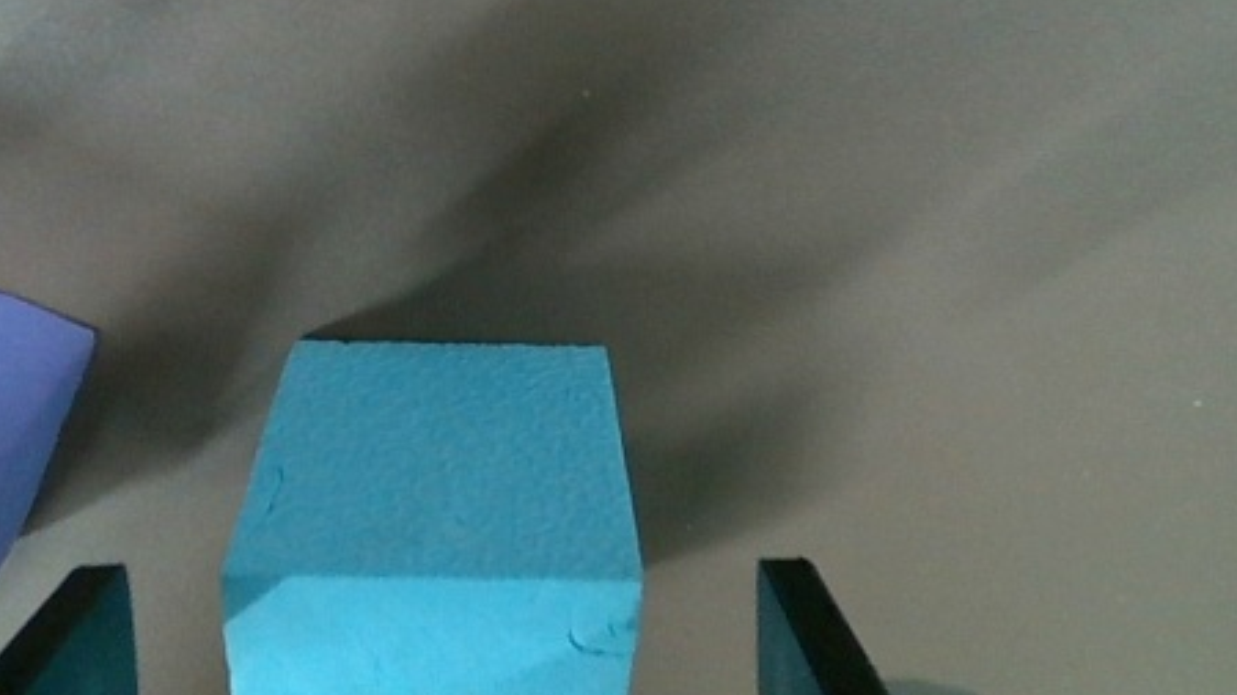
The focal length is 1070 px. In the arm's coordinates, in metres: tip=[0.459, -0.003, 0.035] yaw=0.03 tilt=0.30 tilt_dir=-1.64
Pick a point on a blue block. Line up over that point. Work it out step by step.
Blue block: pixel (435, 550)
Going straight down, the gripper lands at: (447, 578)
Error right in the picture ≈ -0.001 m
Error up in the picture ≈ 0.015 m
Picture right, in the arm's axes = (cos(yaw), sin(yaw)) = (cos(0.03), sin(0.03)) = (1.000, 0.030)
Picture up, in the arm's axes = (-sin(yaw), cos(yaw)) = (-0.030, 1.000)
Move = error right · picture right + error up · picture up = -0.001 · (1.000, 0.030) + 0.015 · (-0.030, 1.000) = (-0.001, 0.015) m
Target = tip + move = (0.459, -0.003) + (-0.001, 0.015) = (0.458, 0.012) m
Length of the move = √((-0.001)² + 0.015²) = 0.015 m
Lined up before moving (within 0.02 m)? 0.015 < 0.02, so yes
